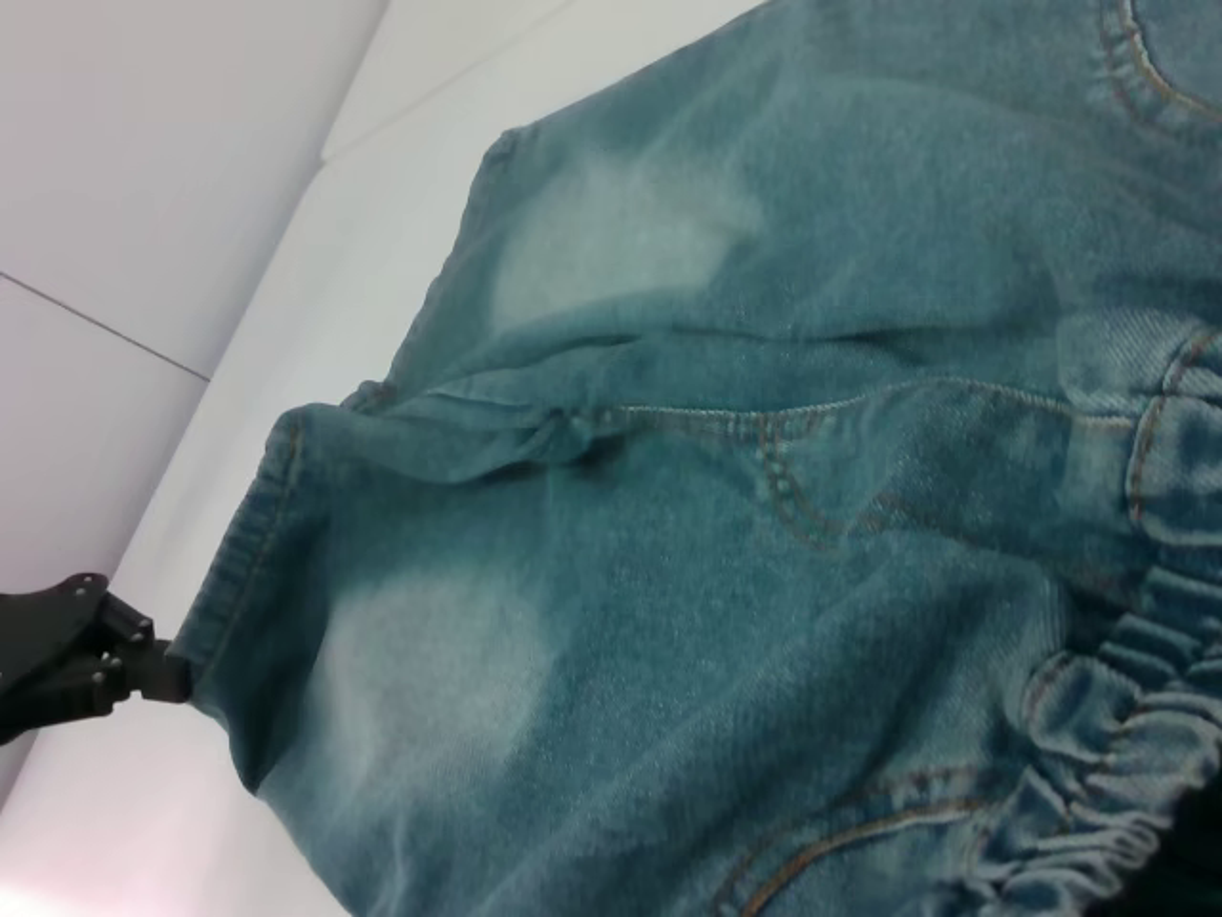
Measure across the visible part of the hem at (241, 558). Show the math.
Physical size ≈ 12.2 cm
Endpoints: (191, 669), (299, 431)
Size in the image = √((299 - 191)² + (669 - 431)²) = 261 px
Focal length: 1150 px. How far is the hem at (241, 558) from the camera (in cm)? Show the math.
Depth = focal length · physical size / size in the image = 1150 · 12.2 / 261 = 53.8 cm
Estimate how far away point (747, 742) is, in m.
0.253
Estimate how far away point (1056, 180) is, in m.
0.273
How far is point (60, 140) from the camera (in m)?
0.869
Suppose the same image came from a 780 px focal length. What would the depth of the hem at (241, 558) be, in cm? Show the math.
Depth = focal length · physical size / size in the image = 780 · 12.2 / 261 = 36.5 cm
